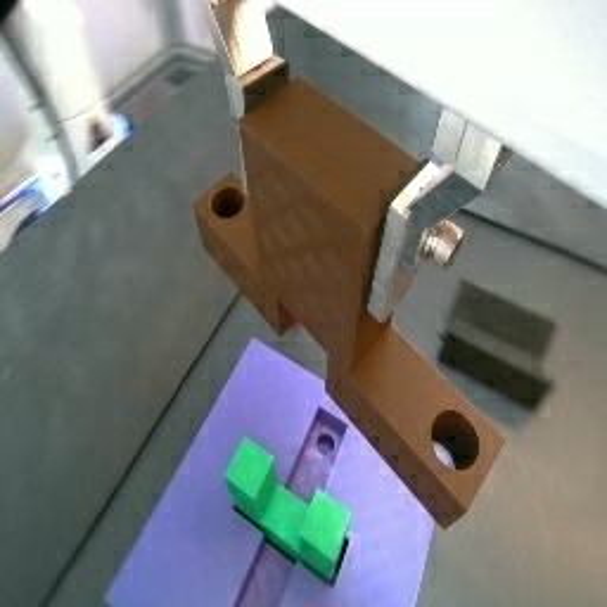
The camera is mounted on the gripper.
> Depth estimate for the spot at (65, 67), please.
467 millimetres
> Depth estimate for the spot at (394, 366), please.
180 millimetres
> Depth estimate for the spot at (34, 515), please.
353 millimetres
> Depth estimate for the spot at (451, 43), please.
66 millimetres
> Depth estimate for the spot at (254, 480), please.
301 millimetres
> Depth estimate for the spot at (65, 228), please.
394 millimetres
